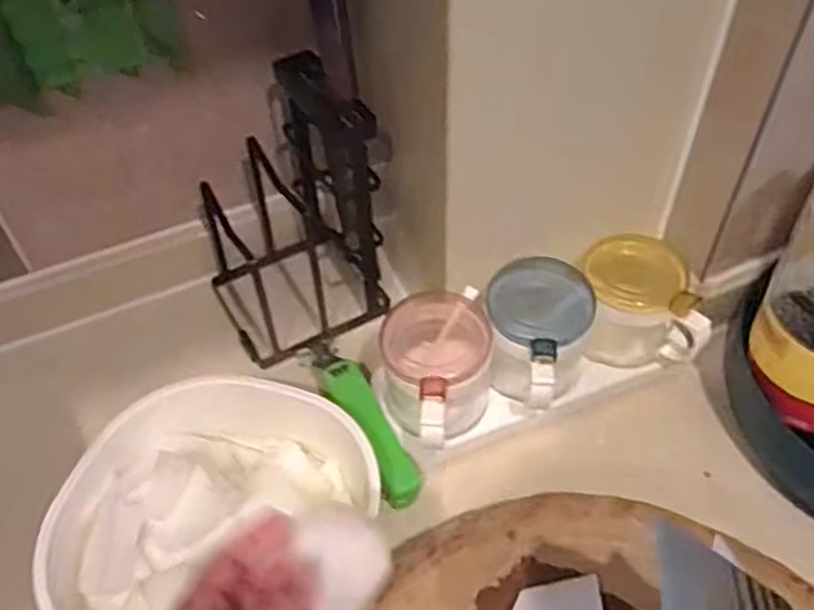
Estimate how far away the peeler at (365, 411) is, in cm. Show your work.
Edges: (320, 345), (412, 504)
Real size: about 15.1 cm
Size in pixels = sqrt((412 - 320)^2 + (504 - 345)^2) = 184 px
Focal length: about 740 px
Distance from the camera = focal length * real size / size in pixels = 740 * 15.1 / 184 = 60.7 cm
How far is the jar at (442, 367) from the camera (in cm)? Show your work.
Edges: (435, 290), (435, 445)
Real size: about 12.1 cm
Size in pixels = 445 - 290 = 155 px
Distance from the camera = focal length * real size / size in pixels = 740 * 12.1 / 155 = 57.8 cm
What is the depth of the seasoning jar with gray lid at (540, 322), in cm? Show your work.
Edges: (540, 255), (540, 408)
Real size: about 12.2 cm
Size in pixels = 408 - 255 = 153 px
Distance from the camera = focal length * real size / size in pixels = 740 * 12.2 / 153 = 59.0 cm
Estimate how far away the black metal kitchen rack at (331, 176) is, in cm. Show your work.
Edges: (279, 57), (299, 352)
Real size: about 25.4 cm
Size in pixels = sqrt((299 - 279)^2 + (352 - 57)^2) = 296 px
Distance from the camera = focal length * real size / size in pixels = 740 * 25.4 / 296 = 63.5 cm
